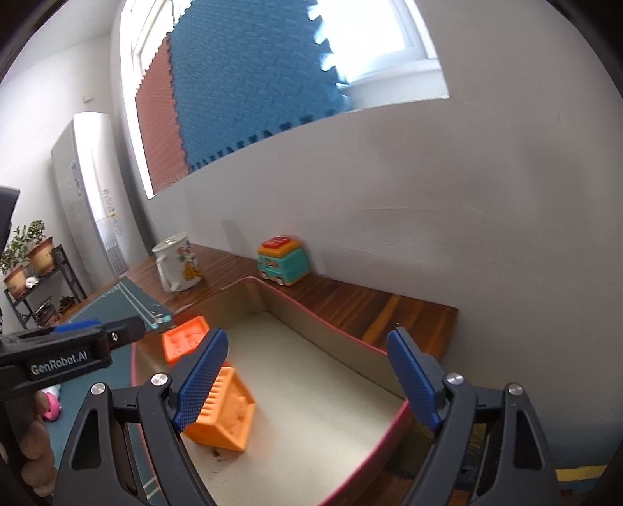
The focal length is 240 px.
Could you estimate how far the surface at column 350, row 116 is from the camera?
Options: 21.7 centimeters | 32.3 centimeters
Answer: 21.7 centimeters
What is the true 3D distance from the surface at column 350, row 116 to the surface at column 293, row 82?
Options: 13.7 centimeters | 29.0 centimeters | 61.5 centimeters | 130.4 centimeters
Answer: 13.7 centimeters
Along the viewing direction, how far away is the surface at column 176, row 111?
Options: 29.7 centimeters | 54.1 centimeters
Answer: 54.1 centimeters
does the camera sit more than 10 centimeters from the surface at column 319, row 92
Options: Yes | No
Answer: Yes
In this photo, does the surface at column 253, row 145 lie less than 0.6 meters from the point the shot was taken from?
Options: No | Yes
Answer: Yes
